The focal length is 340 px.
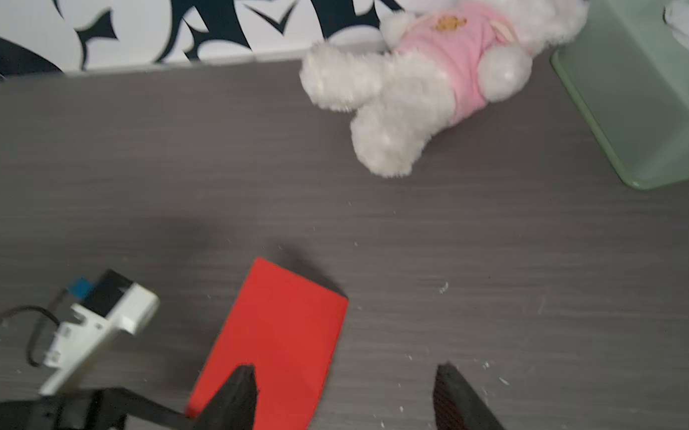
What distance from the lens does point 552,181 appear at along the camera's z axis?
358 millimetres

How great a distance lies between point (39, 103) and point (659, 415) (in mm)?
909

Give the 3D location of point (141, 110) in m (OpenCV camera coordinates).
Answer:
(-0.319, -0.155, 0.525)

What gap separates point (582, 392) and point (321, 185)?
317mm

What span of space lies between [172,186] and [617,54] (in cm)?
53.6

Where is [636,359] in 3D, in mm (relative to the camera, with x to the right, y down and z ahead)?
(254, 117, 295)

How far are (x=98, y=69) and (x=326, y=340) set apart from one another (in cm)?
60.2

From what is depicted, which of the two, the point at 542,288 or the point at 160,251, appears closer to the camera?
the point at 542,288

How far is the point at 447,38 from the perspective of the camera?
331mm

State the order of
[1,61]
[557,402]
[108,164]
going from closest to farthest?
1. [557,402]
2. [108,164]
3. [1,61]

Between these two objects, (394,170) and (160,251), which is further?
(160,251)

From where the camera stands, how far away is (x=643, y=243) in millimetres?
322

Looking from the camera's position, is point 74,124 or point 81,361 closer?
point 81,361

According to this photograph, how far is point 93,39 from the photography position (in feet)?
1.749

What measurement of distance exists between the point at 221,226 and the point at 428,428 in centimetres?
30.2

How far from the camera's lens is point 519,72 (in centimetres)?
30.4

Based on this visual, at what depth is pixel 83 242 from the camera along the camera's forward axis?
453mm

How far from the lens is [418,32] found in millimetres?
358

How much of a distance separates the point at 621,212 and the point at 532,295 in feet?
0.411

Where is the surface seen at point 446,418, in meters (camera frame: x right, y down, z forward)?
(0.023, 0.042, 0.077)

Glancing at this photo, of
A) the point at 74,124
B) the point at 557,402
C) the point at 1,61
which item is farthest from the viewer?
the point at 1,61

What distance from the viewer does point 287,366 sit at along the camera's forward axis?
1.067ft

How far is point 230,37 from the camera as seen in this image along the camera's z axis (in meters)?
0.503
